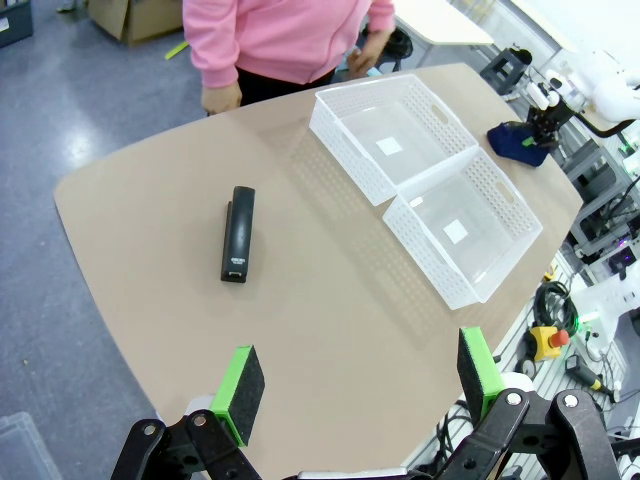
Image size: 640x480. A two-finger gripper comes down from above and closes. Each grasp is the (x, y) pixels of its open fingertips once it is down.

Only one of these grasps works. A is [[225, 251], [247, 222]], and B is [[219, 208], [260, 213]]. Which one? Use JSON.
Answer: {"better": "B", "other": "too_narrow"}

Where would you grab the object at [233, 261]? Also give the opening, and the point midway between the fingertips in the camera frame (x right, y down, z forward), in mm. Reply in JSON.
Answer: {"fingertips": [[216, 234], [256, 238]], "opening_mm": 51, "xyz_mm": [-108, -11, 457]}

